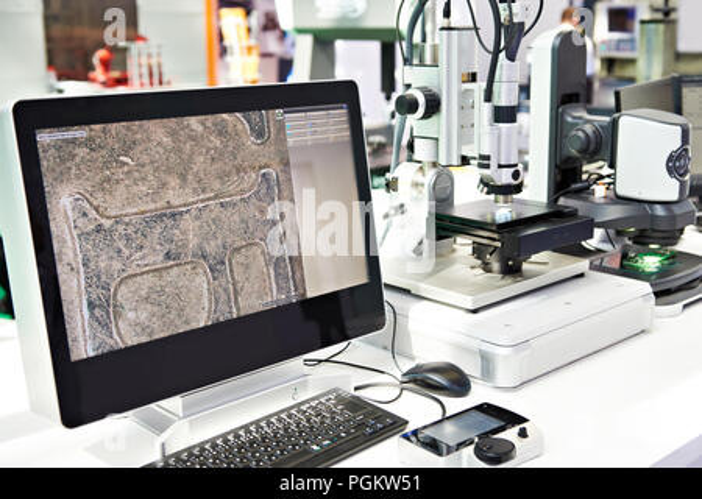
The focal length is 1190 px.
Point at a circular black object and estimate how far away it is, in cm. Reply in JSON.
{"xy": [415, 103], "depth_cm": 165.1}
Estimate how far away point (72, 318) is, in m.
1.29
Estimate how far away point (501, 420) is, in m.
1.38
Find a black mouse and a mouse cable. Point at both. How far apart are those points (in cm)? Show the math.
Black mouse: pixel (439, 379), depth ≈ 148.8 cm
Mouse cable: pixel (401, 390), depth ≈ 150.8 cm
Difference across the image ≈ 4.9 cm
Depth difference = 150.8 − 148.8 = 2.0 cm
Distance = √(difference across the image² + depth difference²) = √(4.9² + 2.0²) = 5.3 cm
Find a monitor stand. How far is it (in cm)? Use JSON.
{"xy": [211, 414], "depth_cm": 141.0}
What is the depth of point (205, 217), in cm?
138.3
